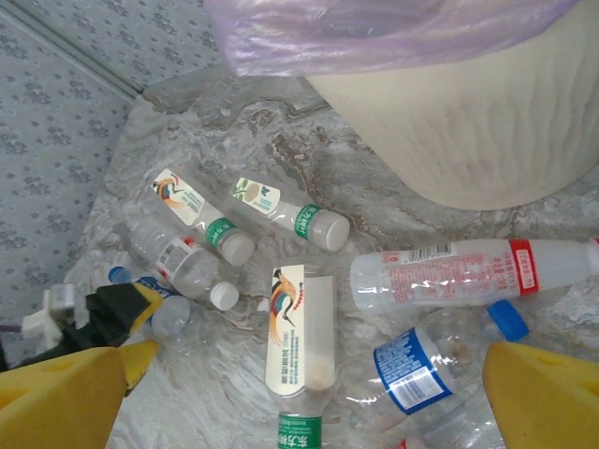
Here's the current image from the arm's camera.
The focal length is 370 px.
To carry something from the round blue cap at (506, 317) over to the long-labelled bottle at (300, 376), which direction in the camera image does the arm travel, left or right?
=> Left.
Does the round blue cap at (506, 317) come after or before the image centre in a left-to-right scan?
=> After.
